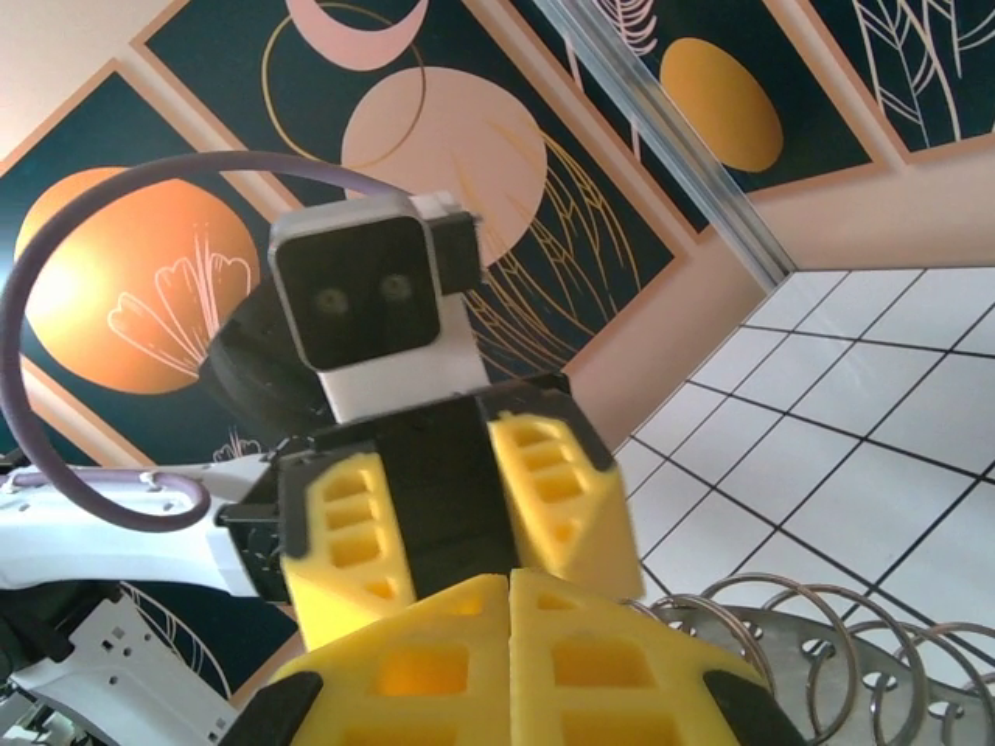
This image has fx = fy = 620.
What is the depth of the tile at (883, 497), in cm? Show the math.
Real size ≈ 9.5 cm
Edges: (829, 554), (920, 460)
Apparent size = √((920 - 829)² + (554 - 460)²) = 131 px
Distance from the camera = focal length × real size / apparent size = 620 × 9.5 / 131 = 45.0 cm
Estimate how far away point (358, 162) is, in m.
0.735
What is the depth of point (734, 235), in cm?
82.2
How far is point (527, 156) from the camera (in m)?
0.772
